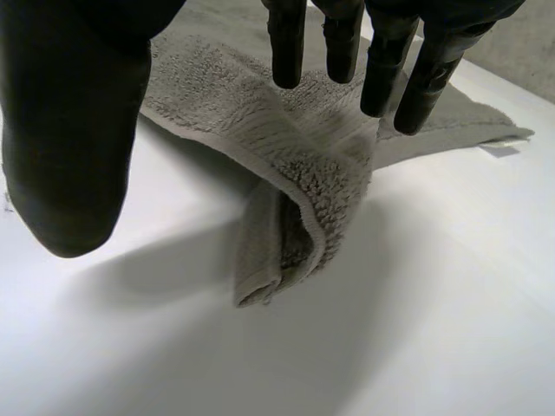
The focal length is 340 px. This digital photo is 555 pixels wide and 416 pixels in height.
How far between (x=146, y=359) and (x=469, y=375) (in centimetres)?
13.6

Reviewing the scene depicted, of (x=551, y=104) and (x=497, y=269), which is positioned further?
(x=551, y=104)

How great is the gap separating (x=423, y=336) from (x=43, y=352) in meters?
0.158

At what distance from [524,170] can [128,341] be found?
1.067 feet

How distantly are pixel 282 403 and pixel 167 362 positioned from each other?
47 millimetres

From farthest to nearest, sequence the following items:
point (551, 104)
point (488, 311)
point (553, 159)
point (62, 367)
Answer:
point (551, 104)
point (553, 159)
point (488, 311)
point (62, 367)

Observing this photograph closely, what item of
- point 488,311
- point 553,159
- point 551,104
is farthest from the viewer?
point 551,104

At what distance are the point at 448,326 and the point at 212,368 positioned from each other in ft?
0.365

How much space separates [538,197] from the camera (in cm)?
26.3

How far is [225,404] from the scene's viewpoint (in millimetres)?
126

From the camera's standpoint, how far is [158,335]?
0.139 metres

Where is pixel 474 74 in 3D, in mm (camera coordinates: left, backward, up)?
(-330, -557, 216)

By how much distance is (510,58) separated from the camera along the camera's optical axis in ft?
1.919

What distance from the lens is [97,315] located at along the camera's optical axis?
139mm

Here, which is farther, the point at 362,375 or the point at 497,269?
the point at 497,269

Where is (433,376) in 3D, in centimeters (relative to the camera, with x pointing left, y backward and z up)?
(-6.8, -14.5, -7.4)

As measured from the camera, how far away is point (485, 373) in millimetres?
147

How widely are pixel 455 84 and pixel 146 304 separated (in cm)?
48.0

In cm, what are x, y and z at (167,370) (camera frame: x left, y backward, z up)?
(4.1, -13.1, -6.4)

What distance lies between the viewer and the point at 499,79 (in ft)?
1.932

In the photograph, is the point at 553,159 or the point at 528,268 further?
the point at 553,159

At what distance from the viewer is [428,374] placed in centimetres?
14.5

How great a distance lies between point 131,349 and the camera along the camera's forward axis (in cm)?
13.4
